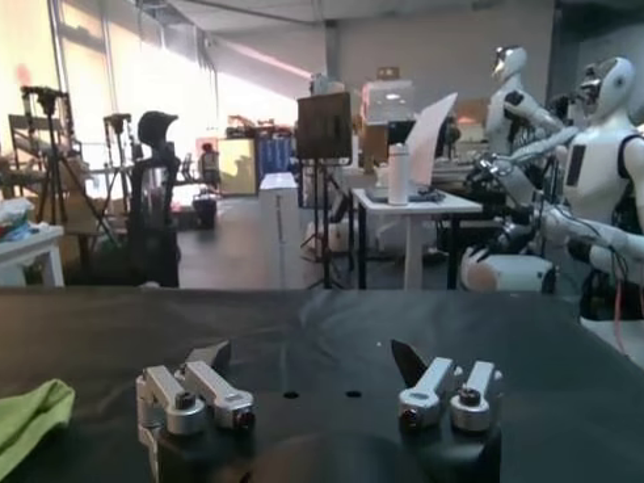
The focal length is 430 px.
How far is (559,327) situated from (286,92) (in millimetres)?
7061

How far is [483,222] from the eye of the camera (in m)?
3.818

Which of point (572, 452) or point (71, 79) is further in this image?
point (71, 79)

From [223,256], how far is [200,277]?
0.624 m

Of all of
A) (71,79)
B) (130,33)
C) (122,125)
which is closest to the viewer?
(122,125)

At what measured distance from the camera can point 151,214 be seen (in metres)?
2.022

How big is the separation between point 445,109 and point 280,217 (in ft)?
4.740

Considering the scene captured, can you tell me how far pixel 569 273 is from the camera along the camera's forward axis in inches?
117.76

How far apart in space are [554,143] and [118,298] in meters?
2.441

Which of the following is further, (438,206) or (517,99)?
(517,99)

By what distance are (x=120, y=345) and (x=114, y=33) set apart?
7.395 metres

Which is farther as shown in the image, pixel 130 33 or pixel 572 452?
pixel 130 33

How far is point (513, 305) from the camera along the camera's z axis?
609 mm

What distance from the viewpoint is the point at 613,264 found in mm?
1614

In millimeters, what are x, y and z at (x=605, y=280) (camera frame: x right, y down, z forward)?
(1171, 161, 1861)

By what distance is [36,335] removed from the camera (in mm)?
517

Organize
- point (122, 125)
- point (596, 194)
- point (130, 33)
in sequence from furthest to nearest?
1. point (130, 33)
2. point (122, 125)
3. point (596, 194)

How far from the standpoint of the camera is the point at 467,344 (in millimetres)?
499

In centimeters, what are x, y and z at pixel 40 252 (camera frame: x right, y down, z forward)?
(-82.1, 3.2, 119.6)

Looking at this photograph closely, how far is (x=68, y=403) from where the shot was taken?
0.354m

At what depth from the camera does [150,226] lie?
201.6 cm

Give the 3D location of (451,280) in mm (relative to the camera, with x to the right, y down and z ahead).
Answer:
(692, 208, 2365)

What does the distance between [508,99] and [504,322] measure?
2383 mm
